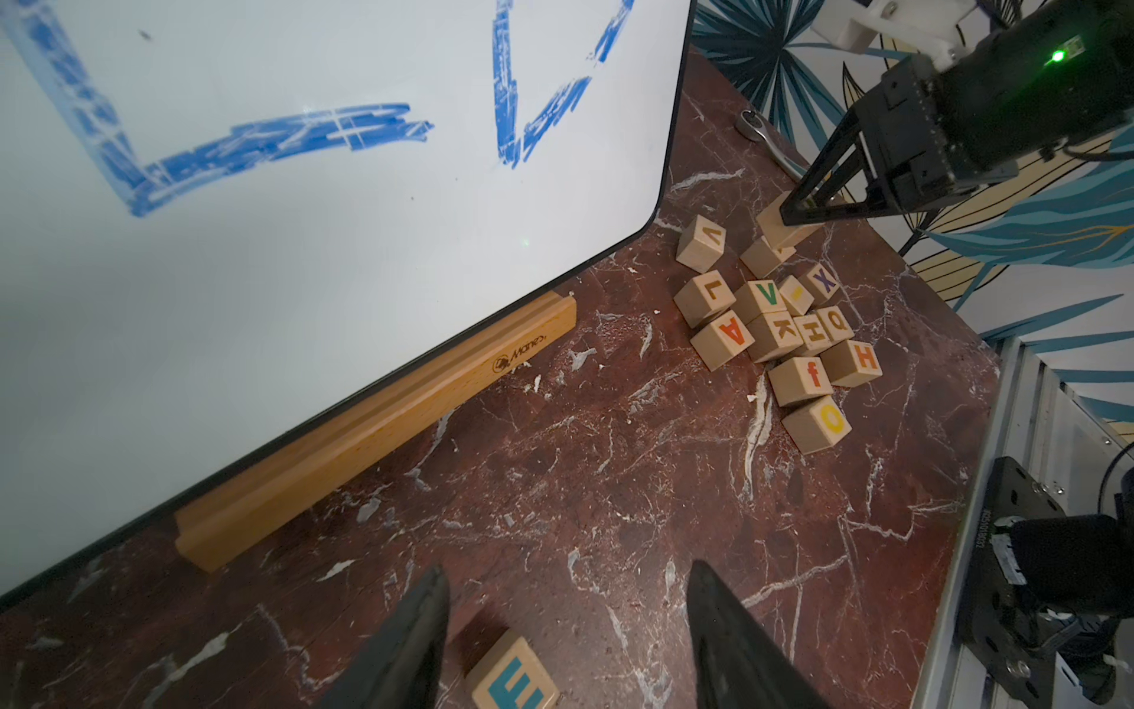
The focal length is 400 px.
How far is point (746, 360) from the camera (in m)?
0.34
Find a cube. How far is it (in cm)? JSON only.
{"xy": [817, 426], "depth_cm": 30.1}
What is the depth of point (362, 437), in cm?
16.7
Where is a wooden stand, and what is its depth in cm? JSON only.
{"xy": [245, 508], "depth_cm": 14.6}
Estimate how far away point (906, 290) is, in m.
0.47
